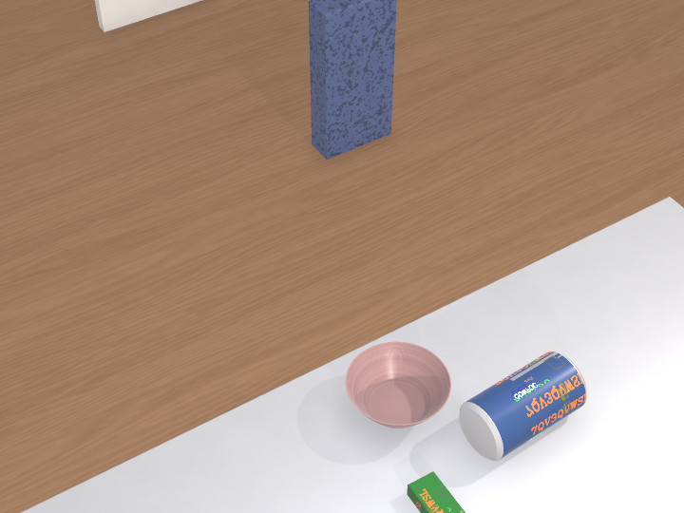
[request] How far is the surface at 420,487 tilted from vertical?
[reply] about 90°
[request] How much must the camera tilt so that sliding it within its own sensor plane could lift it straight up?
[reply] about 45°
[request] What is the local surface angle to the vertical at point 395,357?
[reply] about 32°
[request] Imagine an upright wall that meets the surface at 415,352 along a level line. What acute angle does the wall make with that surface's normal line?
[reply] about 61°
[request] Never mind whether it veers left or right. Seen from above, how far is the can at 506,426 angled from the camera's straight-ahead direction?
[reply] about 54°
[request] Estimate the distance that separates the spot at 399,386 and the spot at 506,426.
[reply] about 6 inches
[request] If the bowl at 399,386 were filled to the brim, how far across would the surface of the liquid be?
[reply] about 4 inches
